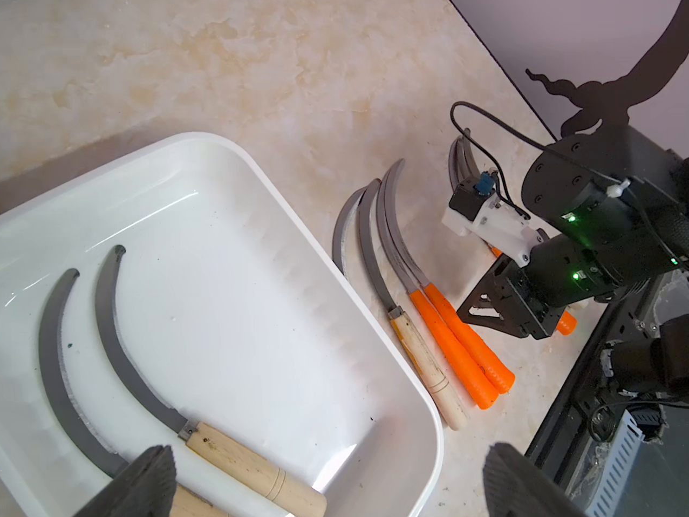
Please tell me the depth of the white storage box seen at (196, 140) as seen from the camera. Report lengths in centimeters. Answer in JSON.
=> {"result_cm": 30.7}
Determine whether the spot at (475, 207) is located at a distance greater than 90 cm from the camera. Answer in JSON.
=> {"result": false}
Is it the spot at (421, 476) or the spot at (552, 68) that's closer to the camera? Answer in JSON.
=> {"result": "spot at (421, 476)"}
Report the point-to-point distance between the spot at (475, 207) and the white storage box seen at (196, 140). Report lengths in centimeters. Answer in JSON.
=> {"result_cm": 26.2}
Judge whether the spot at (132, 193) lies more than 62 cm away from the camera. Answer in JSON.
=> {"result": false}
what's the real distance the spot at (503, 299) to the spot at (132, 193)
Report lengths in centimeters. Answer in JSON.
=> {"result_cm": 33.9}
